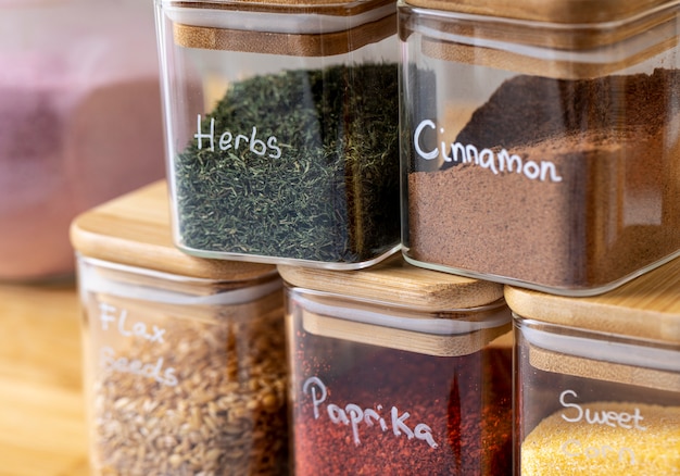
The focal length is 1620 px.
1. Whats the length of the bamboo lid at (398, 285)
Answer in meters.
close to 0.080 meters
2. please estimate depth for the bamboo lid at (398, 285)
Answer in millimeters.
579 millimeters, roughly.
